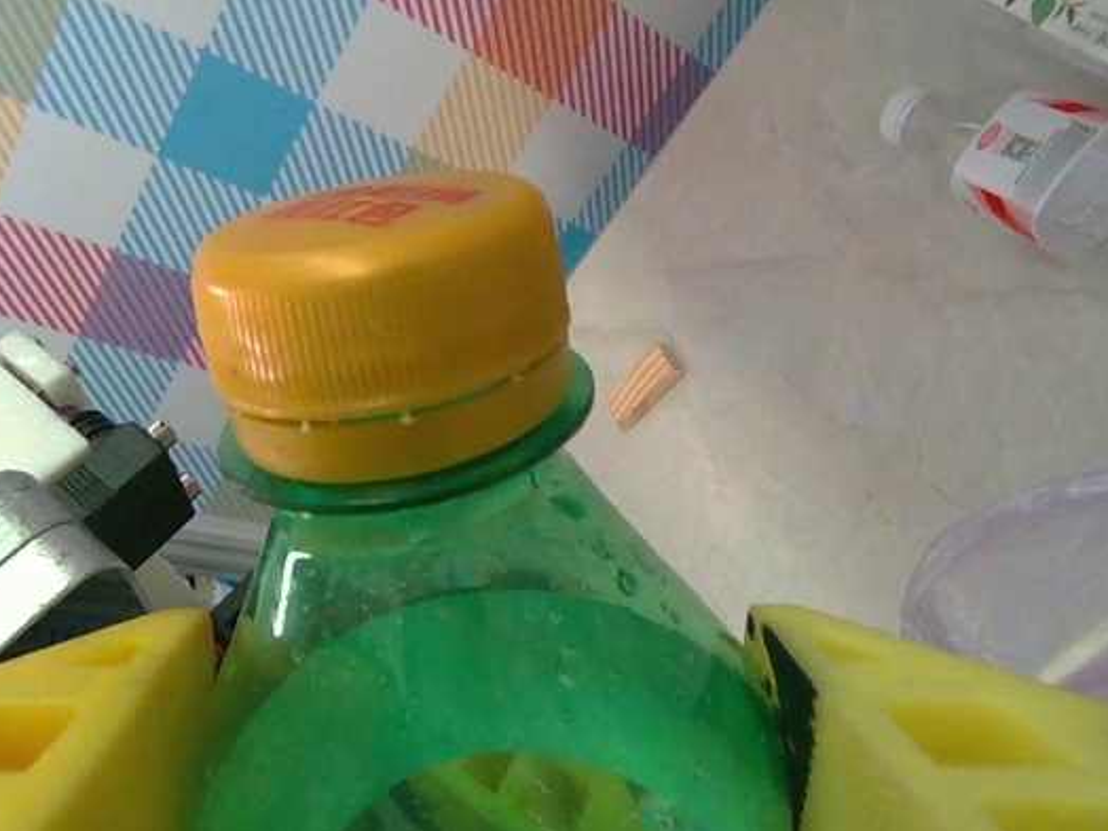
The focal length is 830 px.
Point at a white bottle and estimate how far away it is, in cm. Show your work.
Location: (1054, 168)
Edges: (1006, 226), (1054, 98)
Apparent span = sqrt((1054 - 1006)^2 + (226 - 98)^2) = 137 px
Real span: about 6.1 cm
Depth = focal length * real span / apparent span = 830 * 6.1 / 137 = 37.0 cm
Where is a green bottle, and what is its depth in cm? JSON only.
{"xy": [466, 662], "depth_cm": 7.2}
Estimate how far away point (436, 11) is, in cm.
60.7
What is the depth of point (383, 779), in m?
0.071
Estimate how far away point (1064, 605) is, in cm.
36.6
